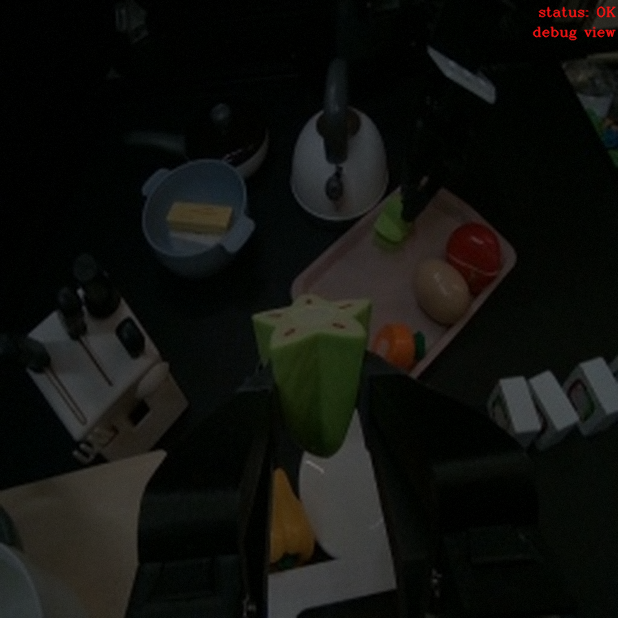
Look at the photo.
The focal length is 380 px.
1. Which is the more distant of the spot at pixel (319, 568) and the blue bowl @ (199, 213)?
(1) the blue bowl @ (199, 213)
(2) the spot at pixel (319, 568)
(1) the blue bowl @ (199, 213)
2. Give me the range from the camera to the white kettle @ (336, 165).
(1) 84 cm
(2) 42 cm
(2) 42 cm
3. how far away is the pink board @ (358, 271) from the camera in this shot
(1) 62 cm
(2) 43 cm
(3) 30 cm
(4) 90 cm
(2) 43 cm
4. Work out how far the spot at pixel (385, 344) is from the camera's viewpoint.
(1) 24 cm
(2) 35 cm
(2) 35 cm
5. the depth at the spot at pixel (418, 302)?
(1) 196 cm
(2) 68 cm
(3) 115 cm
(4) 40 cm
(4) 40 cm
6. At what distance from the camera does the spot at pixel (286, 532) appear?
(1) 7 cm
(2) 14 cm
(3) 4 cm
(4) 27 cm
(4) 27 cm
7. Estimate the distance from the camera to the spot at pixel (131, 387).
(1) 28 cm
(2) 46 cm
(1) 28 cm
